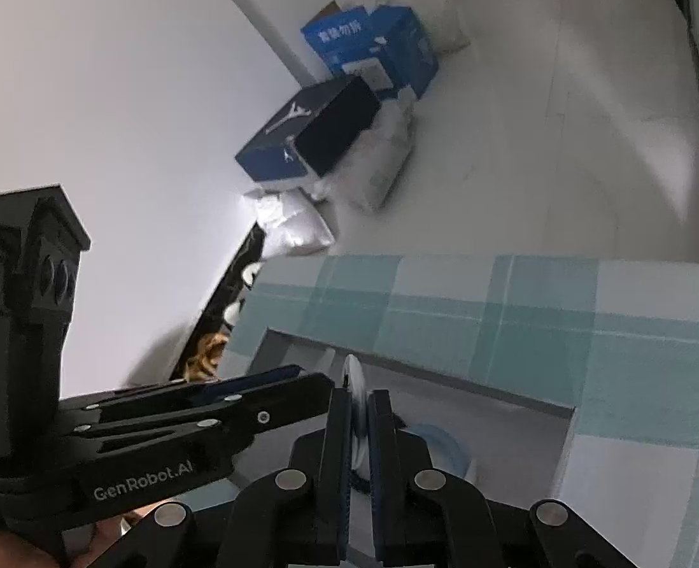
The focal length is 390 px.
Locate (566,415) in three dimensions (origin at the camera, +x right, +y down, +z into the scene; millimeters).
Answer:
(87, 53, 135)

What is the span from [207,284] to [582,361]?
0.996 meters

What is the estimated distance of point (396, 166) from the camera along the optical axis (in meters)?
0.983

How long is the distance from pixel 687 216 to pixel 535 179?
0.361m

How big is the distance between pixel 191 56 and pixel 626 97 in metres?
1.177

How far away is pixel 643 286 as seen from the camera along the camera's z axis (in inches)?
7.31

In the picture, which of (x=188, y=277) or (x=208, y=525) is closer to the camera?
(x=208, y=525)

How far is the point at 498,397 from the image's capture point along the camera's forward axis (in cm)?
16.2

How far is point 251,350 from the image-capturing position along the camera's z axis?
326mm

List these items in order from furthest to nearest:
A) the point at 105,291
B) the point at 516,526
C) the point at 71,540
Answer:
the point at 105,291 > the point at 71,540 > the point at 516,526

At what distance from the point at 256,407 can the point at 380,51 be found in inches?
47.68

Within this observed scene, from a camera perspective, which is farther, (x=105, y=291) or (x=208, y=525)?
(x=105, y=291)

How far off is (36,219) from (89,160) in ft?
2.860

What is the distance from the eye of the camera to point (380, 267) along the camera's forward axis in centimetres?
30.0

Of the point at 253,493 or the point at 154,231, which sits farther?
the point at 154,231

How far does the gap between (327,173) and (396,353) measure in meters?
0.773

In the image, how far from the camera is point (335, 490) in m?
0.073

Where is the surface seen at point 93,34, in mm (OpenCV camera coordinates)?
(-621, -609, 655)

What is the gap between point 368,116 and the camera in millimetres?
1012

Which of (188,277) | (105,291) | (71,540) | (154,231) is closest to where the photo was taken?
(71,540)

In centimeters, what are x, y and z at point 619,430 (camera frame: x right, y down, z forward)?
(14.0, 7.5, 15.9)

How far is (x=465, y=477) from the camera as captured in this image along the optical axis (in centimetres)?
17.8

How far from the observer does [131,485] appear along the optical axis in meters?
0.085
